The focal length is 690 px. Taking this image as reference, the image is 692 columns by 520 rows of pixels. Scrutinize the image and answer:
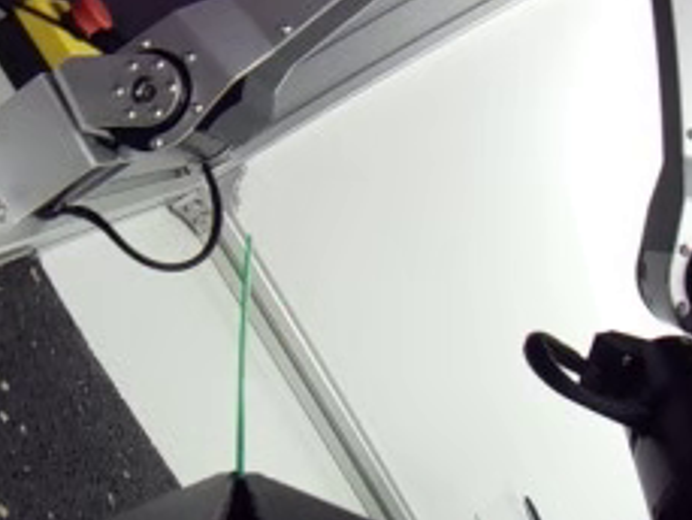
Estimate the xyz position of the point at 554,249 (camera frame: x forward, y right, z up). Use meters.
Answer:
(0.754, 0.236, 0.014)

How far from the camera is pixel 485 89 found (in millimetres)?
726

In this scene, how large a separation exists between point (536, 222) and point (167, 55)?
1.742 feet

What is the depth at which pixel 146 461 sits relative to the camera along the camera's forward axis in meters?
0.371

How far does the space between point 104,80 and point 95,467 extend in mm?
196

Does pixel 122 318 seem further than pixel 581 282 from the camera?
No

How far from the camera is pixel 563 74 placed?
2.357 ft

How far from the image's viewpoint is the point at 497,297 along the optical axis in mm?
767

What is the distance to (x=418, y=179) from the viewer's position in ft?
2.451

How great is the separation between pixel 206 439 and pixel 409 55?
435 mm

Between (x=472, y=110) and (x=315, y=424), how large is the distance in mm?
388

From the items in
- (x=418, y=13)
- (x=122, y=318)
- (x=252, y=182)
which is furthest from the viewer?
(x=252, y=182)

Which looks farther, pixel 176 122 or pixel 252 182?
pixel 252 182

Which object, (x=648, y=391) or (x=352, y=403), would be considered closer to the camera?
(x=648, y=391)

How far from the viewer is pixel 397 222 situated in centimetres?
75.7

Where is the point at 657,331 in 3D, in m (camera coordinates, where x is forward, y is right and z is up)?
(0.764, 0.376, -0.078)

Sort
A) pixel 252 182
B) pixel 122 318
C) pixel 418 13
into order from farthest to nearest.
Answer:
1. pixel 252 182
2. pixel 418 13
3. pixel 122 318

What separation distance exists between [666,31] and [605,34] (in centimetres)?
42.4

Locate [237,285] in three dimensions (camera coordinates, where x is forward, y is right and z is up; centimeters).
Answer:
(73.1, -11.6, -2.7)

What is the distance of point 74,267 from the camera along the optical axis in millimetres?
437

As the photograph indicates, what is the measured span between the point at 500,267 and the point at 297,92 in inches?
11.51

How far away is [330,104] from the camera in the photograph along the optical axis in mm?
711

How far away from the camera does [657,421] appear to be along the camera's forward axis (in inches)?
10.66
